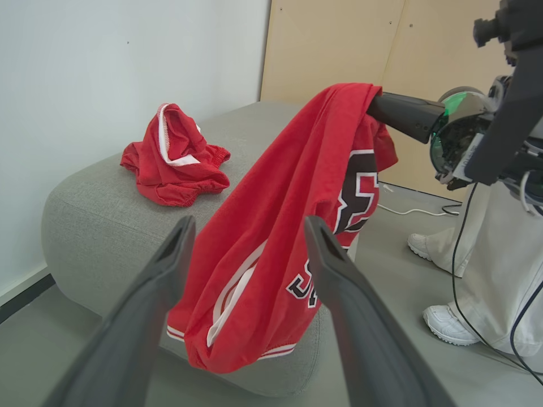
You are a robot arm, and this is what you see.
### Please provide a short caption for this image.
A robotic arm holds up a red garment beside a grey upholstered seat on which another red garment lies.

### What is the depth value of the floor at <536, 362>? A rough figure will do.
I'd say 67 cm.

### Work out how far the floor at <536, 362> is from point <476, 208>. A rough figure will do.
41 cm or so.

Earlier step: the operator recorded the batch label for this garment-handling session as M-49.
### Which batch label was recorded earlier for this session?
M-49

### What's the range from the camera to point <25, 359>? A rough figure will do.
46 cm from the camera.

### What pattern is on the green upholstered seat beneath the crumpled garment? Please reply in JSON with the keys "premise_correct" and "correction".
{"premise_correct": false, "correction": "The upholstered seat is grey, not green, and has no evident bold pattern."}

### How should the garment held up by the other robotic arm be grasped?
Pinch the fabric gently by an edge.

